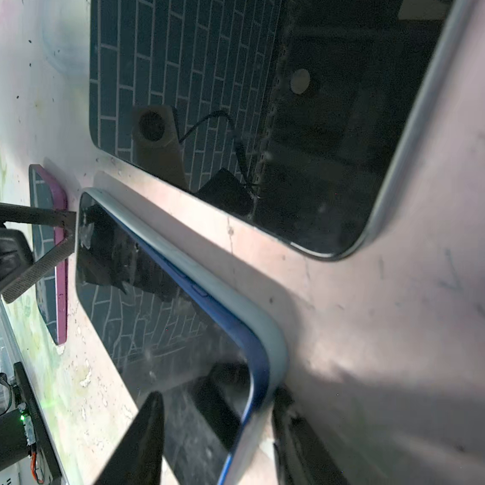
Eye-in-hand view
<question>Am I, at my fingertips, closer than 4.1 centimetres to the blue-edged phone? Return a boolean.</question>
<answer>true</answer>
